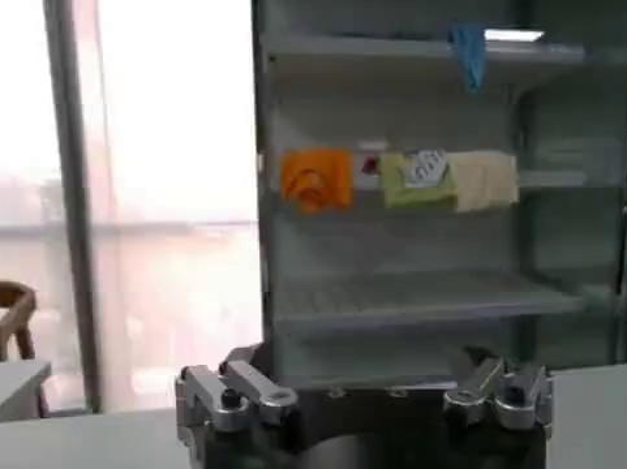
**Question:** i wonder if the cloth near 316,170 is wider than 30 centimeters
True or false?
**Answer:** False.

